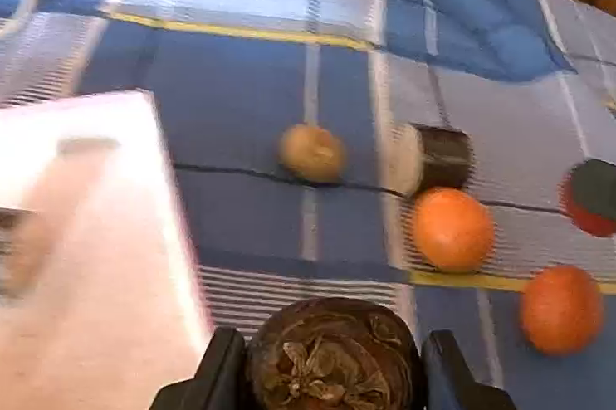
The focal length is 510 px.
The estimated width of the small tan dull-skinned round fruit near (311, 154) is 0.03 metres.
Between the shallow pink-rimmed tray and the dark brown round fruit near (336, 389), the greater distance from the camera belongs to the shallow pink-rimmed tray.
